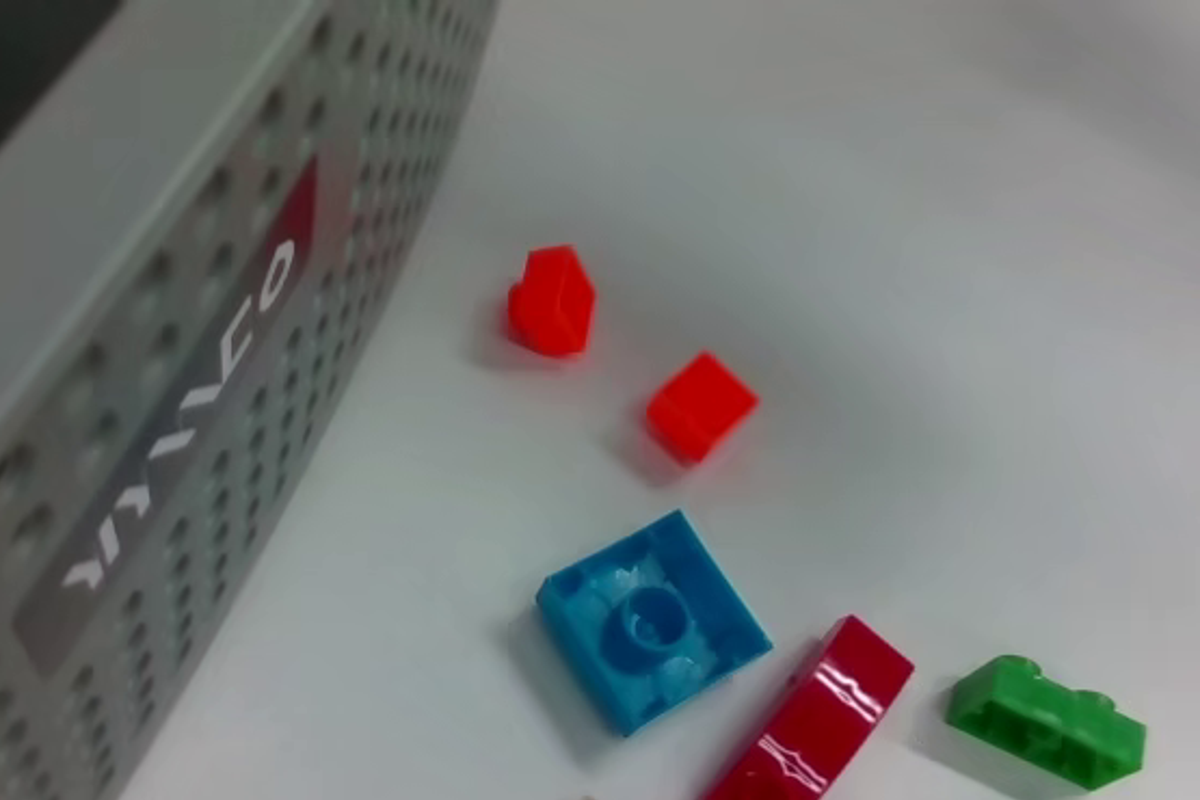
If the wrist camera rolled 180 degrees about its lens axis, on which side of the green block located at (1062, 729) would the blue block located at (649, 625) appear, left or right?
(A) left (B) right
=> (B) right
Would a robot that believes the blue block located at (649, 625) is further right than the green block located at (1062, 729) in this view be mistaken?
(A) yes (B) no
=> (A) yes
